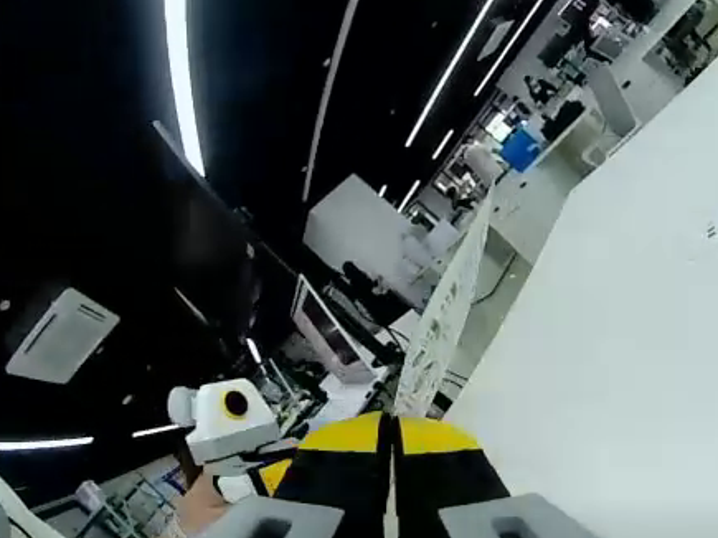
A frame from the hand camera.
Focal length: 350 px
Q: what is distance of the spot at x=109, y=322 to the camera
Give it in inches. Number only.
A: 93.4
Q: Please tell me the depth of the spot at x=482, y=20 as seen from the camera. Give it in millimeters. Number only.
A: 3663
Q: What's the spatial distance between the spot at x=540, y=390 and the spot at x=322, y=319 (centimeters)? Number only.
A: 47.5
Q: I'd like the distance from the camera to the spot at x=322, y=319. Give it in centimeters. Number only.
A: 74.3
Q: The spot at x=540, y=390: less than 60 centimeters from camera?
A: yes
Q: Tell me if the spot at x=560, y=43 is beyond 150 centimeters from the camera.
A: yes
